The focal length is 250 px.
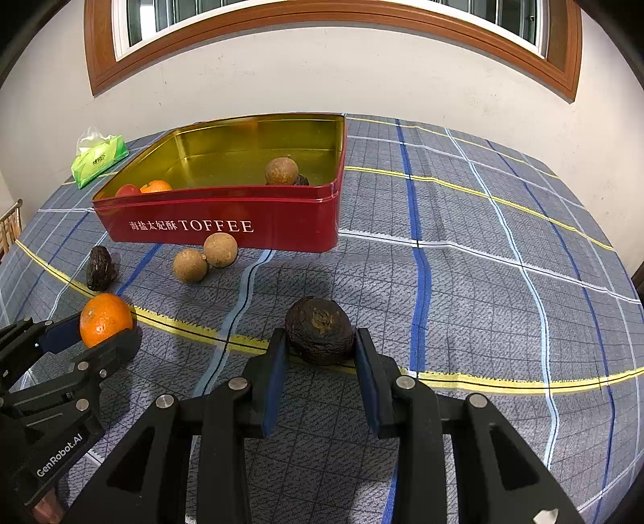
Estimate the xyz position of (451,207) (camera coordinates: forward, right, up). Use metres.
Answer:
(0.212, 0.129, 0.065)

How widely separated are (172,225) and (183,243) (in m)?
0.02

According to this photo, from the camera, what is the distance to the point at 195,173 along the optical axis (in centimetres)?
26.1

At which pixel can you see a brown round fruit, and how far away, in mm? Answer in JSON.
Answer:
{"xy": [281, 170], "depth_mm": 164}

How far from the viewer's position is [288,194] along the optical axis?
0.14 m

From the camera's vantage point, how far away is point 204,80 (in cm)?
46.0

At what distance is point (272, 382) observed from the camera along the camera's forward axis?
0.08 meters

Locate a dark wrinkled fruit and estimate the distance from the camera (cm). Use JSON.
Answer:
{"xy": [320, 331], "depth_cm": 11.0}

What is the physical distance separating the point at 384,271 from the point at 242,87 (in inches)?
24.55

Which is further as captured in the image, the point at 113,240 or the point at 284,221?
the point at 113,240

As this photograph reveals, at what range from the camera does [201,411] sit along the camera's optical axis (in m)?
0.07

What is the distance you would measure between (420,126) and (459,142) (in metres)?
0.08

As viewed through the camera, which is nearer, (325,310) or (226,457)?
(226,457)

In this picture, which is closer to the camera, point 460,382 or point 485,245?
point 460,382

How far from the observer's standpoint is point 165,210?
0.15 m

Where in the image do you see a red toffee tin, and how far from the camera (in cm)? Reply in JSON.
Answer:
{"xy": [217, 200], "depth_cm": 14.4}

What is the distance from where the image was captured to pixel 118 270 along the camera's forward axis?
0.16 m

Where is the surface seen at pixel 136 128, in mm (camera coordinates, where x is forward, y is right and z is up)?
(555, -623, 492)

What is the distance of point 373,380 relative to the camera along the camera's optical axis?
0.08 m

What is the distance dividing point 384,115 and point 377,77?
104mm

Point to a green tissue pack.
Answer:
(99, 159)
